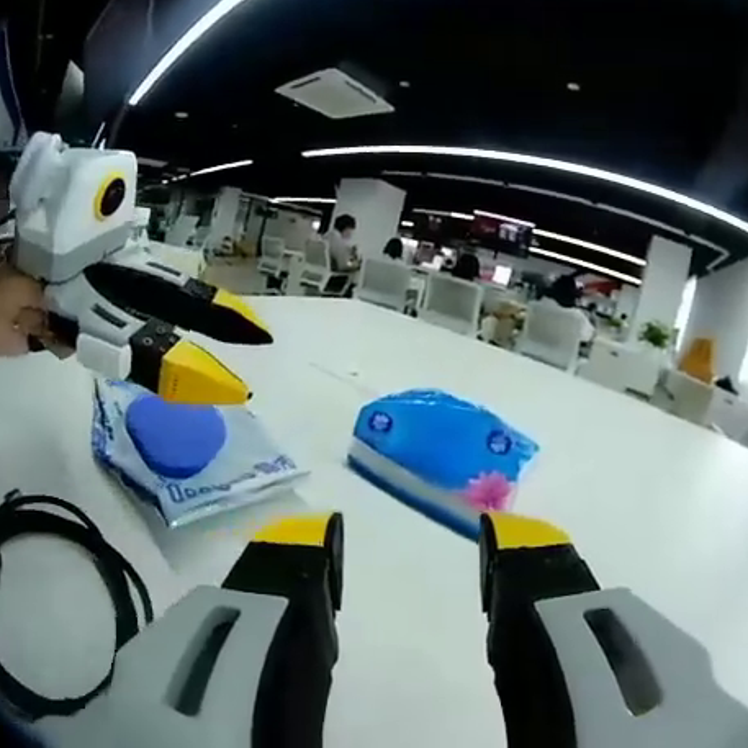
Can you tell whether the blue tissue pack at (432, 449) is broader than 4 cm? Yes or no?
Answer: yes
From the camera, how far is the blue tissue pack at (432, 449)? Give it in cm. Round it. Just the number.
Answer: 24
